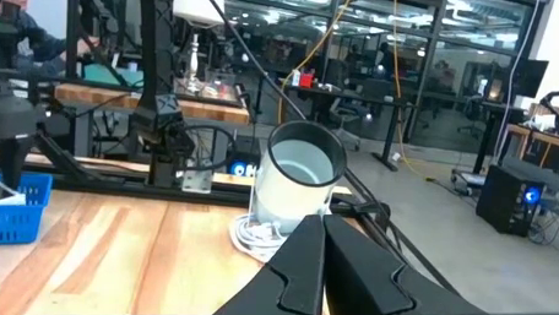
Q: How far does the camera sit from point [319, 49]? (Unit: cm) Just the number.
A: 488
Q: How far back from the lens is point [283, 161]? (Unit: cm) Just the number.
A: 56
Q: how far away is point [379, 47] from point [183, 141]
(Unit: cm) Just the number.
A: 462
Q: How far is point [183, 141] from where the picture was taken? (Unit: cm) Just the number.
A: 70
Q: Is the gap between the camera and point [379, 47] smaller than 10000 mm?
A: yep
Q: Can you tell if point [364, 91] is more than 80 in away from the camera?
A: yep
